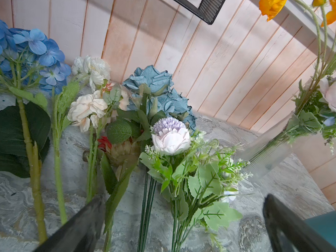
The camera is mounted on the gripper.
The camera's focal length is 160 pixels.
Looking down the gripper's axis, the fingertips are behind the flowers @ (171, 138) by 0.121 metres.
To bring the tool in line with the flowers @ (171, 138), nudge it left.
